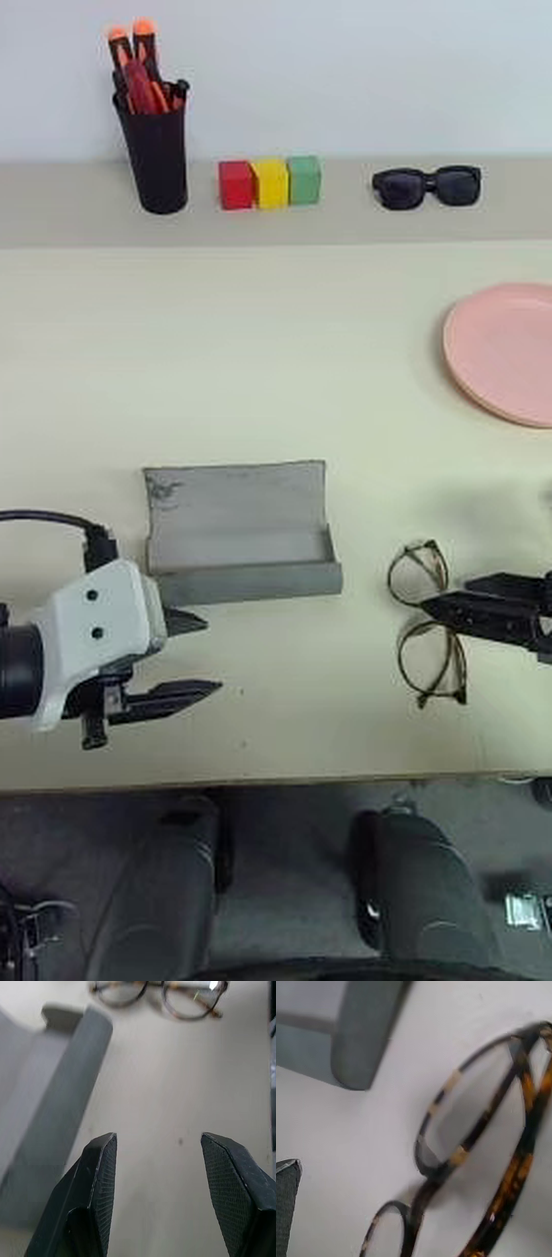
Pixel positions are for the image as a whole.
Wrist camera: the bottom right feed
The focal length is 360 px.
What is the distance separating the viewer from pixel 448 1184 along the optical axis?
0.13 metres

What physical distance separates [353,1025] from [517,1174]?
93 millimetres

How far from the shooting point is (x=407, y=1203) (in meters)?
0.14

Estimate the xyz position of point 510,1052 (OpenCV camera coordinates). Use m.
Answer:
(0.033, -0.023, 0.129)

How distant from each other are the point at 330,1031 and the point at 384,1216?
0.11 m

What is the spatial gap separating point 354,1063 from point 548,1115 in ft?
0.28

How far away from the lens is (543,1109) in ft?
0.38

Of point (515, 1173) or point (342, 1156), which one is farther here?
point (342, 1156)

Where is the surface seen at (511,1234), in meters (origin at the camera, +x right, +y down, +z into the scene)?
(0.030, 0.036, 0.111)

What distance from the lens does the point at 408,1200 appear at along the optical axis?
0.458 feet

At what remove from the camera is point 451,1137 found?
135 millimetres

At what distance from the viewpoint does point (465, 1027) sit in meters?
0.14

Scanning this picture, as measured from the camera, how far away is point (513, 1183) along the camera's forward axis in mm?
115

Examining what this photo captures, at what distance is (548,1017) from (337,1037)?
8.2 cm

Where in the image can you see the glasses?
(467, 1189)

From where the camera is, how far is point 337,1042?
0.15 m

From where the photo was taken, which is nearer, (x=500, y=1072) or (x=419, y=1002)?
(x=500, y=1072)
